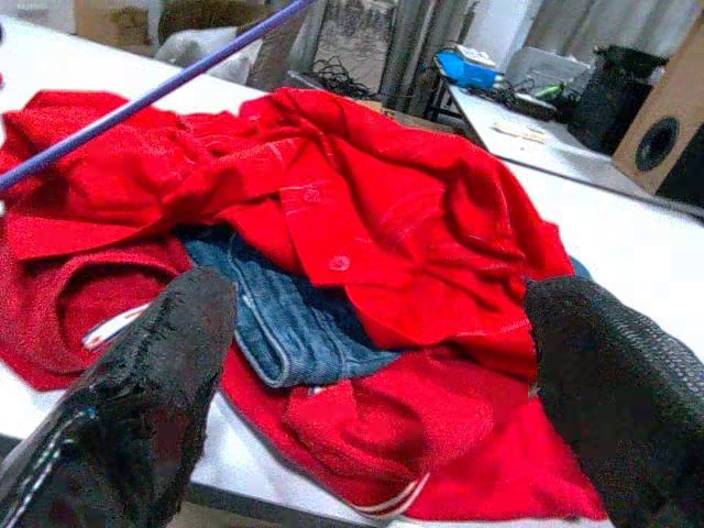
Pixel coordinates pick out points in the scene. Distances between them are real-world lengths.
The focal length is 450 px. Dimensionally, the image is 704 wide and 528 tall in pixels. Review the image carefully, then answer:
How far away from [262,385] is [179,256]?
0.092 m

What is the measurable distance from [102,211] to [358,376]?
16.3cm

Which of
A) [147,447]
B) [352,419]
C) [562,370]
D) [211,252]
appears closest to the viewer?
[147,447]

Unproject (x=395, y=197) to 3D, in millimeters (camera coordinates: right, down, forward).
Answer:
(24, -32, 235)

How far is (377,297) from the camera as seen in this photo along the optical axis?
21.6 centimetres

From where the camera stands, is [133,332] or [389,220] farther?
[389,220]

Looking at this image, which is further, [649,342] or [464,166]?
[464,166]

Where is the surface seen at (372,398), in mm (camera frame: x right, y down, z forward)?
(10, 62, 197)

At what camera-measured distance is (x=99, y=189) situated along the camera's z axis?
0.239 metres

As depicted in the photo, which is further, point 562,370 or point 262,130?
point 262,130

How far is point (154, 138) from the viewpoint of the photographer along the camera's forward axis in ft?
0.900

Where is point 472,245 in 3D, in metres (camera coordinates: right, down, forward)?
(0.065, -0.007, 0.233)

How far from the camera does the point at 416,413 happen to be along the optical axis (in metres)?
0.193

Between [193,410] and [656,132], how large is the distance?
1.093 meters

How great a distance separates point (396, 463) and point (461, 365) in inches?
2.48

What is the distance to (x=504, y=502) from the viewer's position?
7.89 inches

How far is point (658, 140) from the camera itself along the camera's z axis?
89.1 cm

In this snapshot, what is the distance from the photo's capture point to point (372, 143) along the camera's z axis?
255 millimetres

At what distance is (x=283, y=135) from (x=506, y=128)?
874 mm

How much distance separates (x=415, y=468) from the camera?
0.185 metres

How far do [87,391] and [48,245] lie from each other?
0.194 metres

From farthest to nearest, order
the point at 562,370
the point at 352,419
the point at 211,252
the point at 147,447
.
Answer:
the point at 211,252 > the point at 352,419 > the point at 562,370 > the point at 147,447

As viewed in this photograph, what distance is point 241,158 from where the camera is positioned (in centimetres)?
24.4
